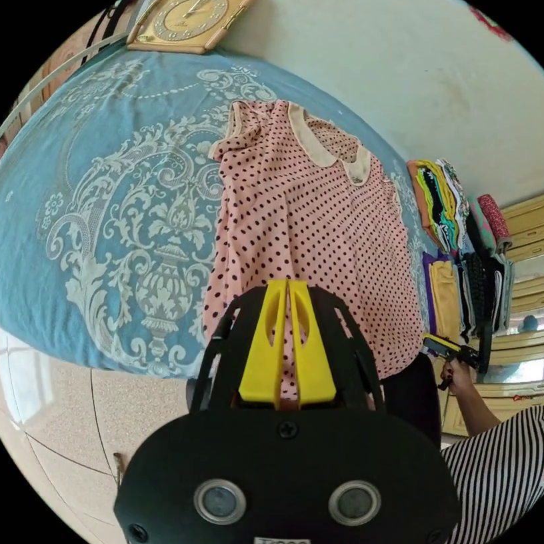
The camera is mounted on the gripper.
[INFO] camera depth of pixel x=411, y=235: 60.6 cm
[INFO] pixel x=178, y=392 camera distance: 66.5 cm
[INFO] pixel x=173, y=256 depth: 24.6 cm
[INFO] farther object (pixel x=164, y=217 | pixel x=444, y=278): Pixel x=444, y=278
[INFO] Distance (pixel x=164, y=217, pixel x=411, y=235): 78.9 cm
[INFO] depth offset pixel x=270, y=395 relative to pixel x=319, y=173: -37.0 cm
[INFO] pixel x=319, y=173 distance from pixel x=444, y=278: 74.4 cm
